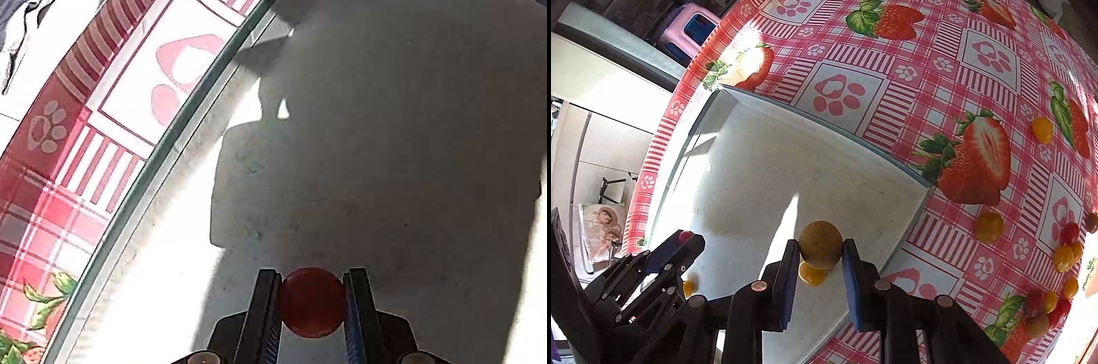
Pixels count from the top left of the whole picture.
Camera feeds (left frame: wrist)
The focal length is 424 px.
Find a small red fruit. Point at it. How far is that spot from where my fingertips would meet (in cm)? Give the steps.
Where the fingertips would meet: at (311, 282), depth ≈ 13.1 cm
Small red fruit: at (312, 302), depth ≈ 12.2 cm
Ahead = object depth - fingertip depth = 12.2 - 13.1 = -0.9 cm
Right of the fingertips ≈ 0.0 cm
Down from the fingertips ≈ 0.4 cm
Straight-line distance = √(ahead² + right² + down²) = √((-0.9)² + 0.0² + 0.4²) = 1.0 cm
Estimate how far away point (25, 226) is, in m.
0.12
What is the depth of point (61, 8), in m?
0.89
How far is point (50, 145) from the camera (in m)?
0.12
